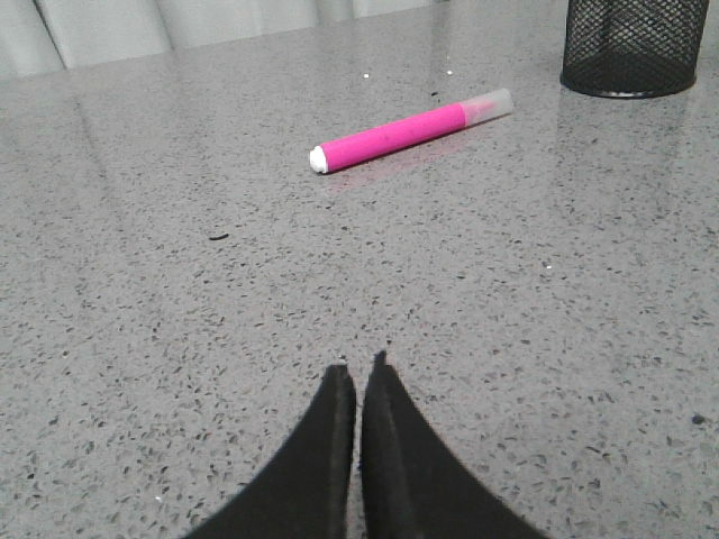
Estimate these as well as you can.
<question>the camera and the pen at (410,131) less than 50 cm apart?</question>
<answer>Yep</answer>
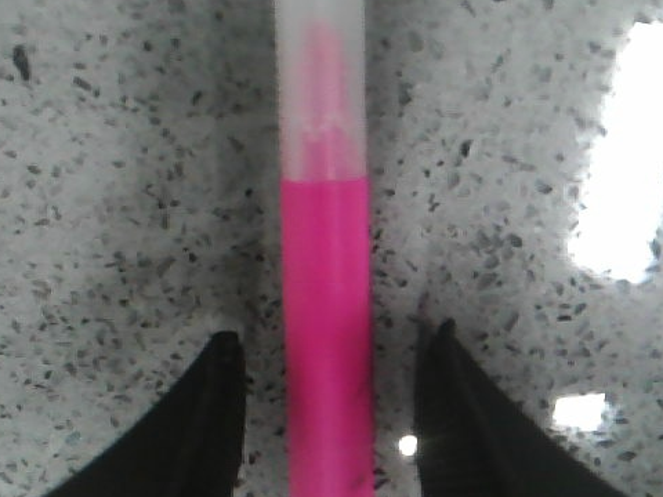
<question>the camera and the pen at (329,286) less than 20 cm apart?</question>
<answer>Yep</answer>
